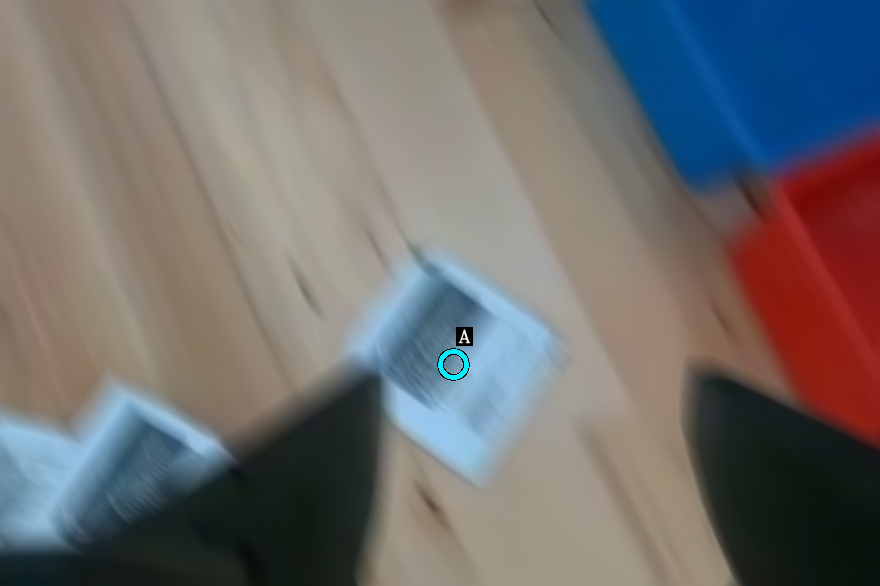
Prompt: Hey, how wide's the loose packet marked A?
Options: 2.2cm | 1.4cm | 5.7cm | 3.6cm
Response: 5.7cm

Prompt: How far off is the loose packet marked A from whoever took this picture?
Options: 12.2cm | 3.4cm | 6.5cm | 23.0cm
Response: 23.0cm

